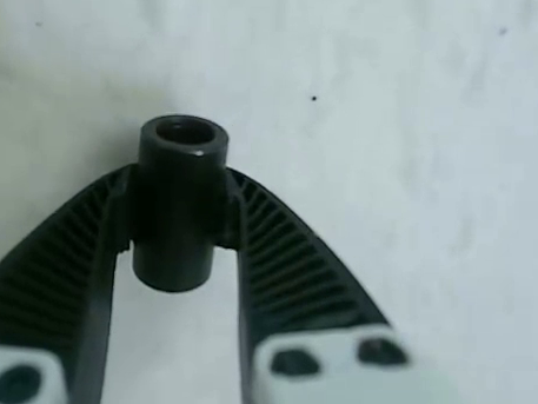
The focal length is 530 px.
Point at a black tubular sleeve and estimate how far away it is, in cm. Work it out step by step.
Pixel: (177, 232)
Edge pixels: (184, 116), (184, 291)
Apparent span = 291 - 116 = 175 px
Real span: about 4.3 cm
Depth = focal length * real span / apparent span = 530 * 4.3 / 175 = 13.0 cm
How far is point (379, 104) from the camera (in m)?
0.157
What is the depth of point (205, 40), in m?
0.141
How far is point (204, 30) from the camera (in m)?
0.141
